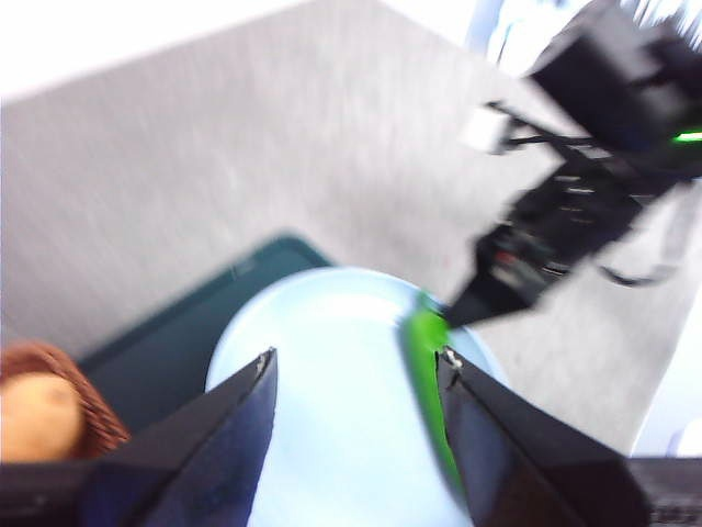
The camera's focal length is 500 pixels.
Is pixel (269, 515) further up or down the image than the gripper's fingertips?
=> down
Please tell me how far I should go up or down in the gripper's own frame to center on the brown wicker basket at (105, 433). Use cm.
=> 15.1 cm down
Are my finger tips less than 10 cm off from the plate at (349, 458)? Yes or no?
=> no
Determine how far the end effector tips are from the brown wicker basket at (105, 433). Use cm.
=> roughly 28.2 cm
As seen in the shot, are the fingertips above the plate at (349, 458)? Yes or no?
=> yes
